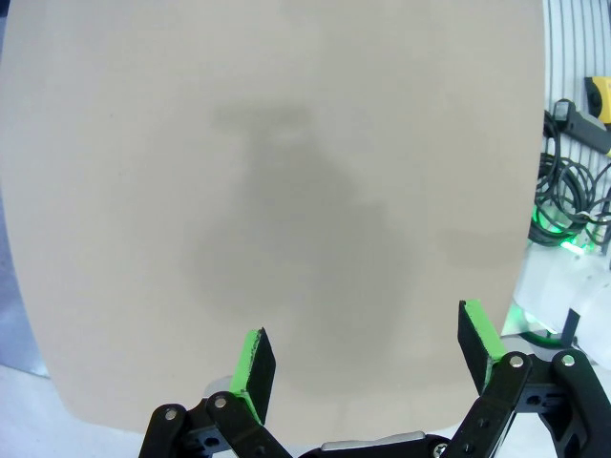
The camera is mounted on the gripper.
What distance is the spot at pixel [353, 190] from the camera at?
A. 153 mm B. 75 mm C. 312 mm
C.
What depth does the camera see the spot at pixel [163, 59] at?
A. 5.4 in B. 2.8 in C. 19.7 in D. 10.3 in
D.
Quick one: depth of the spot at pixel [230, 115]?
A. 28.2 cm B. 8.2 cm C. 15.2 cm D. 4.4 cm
A.
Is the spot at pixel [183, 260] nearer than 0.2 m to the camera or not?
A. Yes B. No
B.
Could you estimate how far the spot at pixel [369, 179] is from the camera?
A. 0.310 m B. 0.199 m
A.
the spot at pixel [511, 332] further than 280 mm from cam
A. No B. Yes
B.
